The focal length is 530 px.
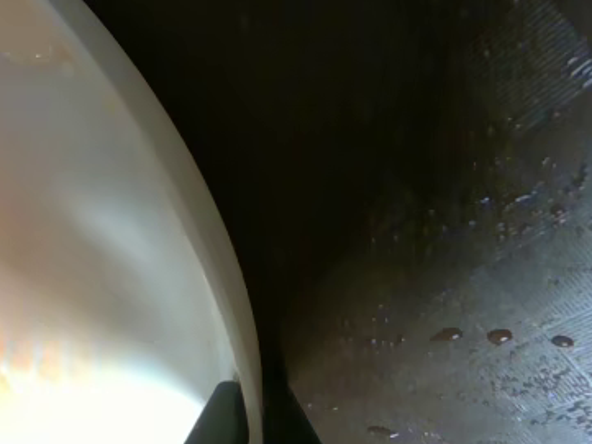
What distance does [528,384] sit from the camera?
3.24 inches

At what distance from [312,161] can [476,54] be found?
0.082ft

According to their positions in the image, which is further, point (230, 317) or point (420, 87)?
point (230, 317)

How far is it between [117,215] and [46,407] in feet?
0.195

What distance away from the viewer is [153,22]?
0.073m

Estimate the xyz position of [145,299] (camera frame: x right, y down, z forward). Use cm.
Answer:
(-2.8, 1.4, 9.7)

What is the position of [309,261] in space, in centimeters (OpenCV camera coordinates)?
(0.2, 0.6, 8.3)

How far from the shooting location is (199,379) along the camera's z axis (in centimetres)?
10.2

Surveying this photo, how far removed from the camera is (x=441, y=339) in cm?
8.3

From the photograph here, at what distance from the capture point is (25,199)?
0.094m

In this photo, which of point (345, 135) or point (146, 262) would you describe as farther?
point (146, 262)

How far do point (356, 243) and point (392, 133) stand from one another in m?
0.018

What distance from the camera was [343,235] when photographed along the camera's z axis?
8.0cm

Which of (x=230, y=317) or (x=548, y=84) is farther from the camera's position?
(x=230, y=317)

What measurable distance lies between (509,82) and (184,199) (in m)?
0.049

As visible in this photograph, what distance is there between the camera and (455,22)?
2.48 inches

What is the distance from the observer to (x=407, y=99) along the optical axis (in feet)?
0.224

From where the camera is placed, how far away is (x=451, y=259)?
7.7cm

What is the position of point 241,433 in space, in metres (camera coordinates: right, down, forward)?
(-0.008, 0.030, 0.076)

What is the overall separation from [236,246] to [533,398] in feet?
0.167

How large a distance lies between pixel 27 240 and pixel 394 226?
0.226 feet
